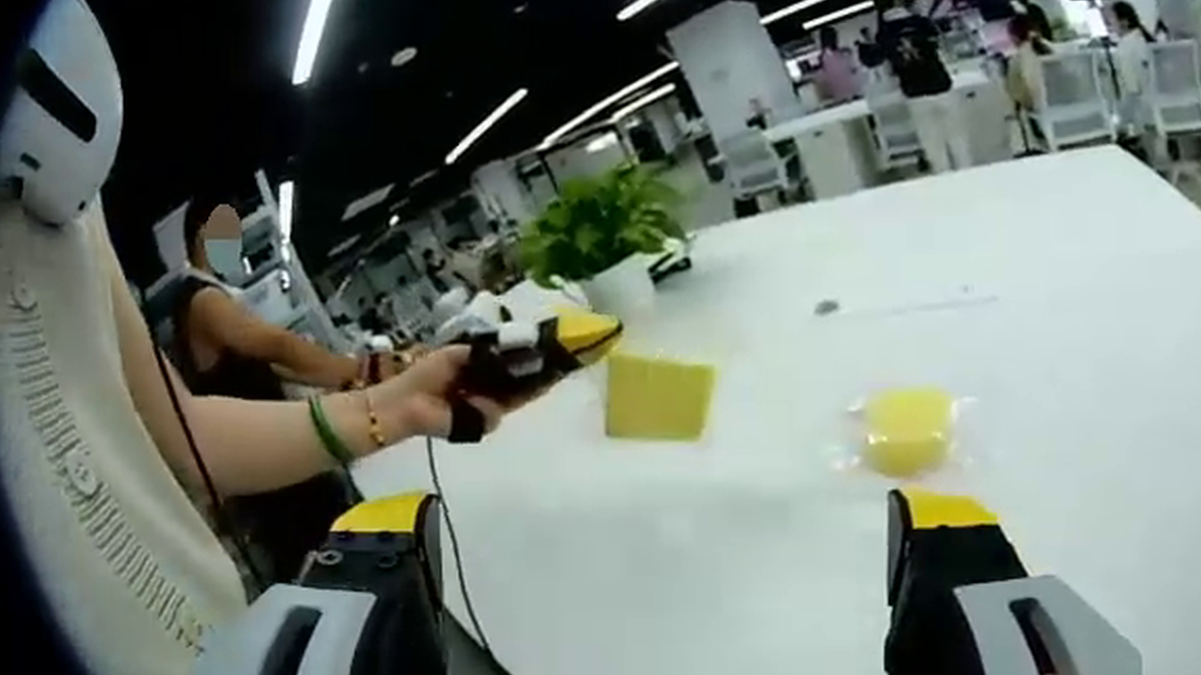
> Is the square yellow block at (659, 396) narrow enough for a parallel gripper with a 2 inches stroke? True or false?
False.
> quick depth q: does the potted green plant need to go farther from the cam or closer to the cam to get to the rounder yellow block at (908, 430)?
Closer.
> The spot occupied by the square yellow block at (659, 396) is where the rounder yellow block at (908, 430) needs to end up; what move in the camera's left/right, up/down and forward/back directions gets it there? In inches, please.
Left 7.9 inches; up 1.2 inches; forward 1.3 inches.
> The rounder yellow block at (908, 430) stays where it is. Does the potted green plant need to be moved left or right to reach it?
Right.
